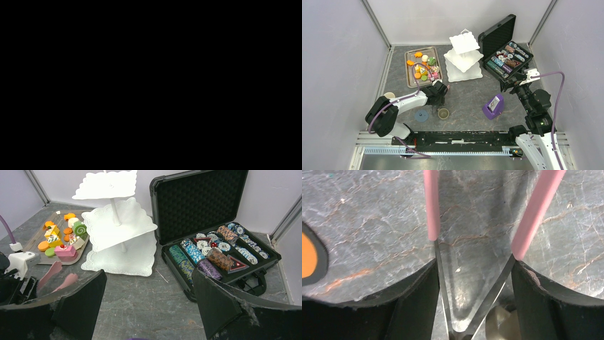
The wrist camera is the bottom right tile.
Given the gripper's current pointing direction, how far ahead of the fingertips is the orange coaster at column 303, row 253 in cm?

approximately 1.0 centimetres

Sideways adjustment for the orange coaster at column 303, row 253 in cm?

left by 14.9 centimetres

